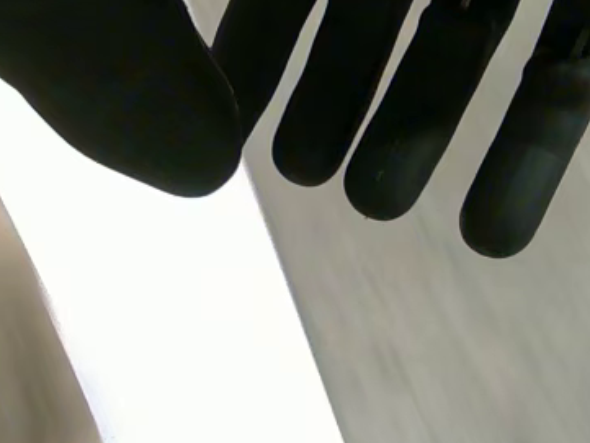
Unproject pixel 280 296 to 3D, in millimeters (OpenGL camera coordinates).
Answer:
(-14, -73, -629)

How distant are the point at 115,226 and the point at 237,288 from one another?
157 millimetres

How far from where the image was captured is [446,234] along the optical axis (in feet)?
2.052

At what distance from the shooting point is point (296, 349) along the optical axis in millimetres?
612

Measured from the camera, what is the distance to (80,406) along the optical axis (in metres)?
0.314

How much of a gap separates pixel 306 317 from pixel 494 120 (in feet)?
0.893

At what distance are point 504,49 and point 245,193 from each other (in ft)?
0.967

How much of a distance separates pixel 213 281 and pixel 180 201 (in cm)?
6.9

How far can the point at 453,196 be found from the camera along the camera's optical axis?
2.067 ft

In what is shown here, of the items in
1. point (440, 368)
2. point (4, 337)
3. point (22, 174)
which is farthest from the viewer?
point (440, 368)

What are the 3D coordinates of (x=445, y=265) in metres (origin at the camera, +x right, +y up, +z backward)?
(0.145, -0.043, -0.621)

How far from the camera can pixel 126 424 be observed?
338 mm

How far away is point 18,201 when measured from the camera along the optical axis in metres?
0.338

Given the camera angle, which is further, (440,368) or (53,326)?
(440,368)

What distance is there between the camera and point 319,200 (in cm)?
68.6

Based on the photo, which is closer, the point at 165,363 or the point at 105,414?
the point at 105,414

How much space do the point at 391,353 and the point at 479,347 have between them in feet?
0.278

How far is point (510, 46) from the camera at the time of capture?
0.636 metres

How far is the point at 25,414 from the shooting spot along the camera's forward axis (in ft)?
0.925

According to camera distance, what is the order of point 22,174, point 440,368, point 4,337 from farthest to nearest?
point 440,368, point 22,174, point 4,337

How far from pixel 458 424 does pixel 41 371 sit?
0.413 m

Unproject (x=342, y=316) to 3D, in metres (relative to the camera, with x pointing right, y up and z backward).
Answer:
(0.048, -0.096, -0.653)
